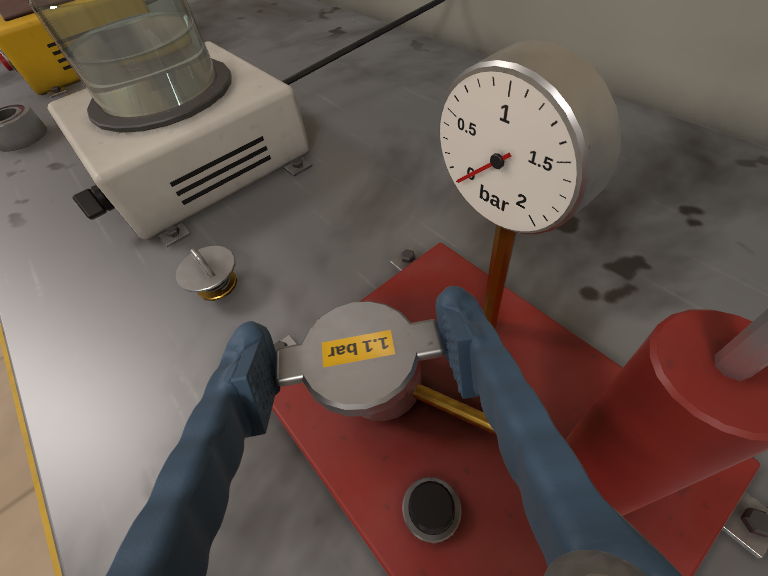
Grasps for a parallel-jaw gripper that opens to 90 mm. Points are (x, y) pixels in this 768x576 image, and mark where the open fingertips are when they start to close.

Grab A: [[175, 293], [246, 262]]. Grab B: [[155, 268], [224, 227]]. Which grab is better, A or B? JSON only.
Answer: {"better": "A", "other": "misses"}

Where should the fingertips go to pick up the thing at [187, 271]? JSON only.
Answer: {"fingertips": [[171, 297], [246, 254]]}

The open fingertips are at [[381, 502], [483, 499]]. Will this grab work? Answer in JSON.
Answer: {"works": true}

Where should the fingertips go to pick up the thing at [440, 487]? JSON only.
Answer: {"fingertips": [[392, 509], [473, 510]]}

